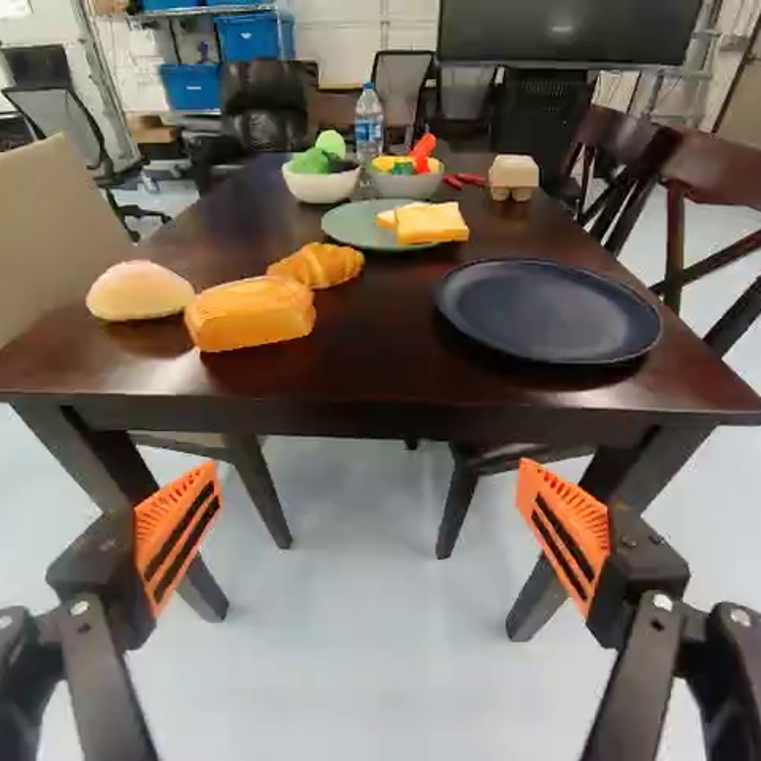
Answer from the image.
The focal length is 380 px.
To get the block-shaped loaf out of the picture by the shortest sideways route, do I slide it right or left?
Left
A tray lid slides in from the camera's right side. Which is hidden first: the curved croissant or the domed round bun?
The curved croissant
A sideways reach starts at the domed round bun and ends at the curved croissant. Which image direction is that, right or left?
Right
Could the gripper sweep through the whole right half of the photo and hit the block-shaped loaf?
No
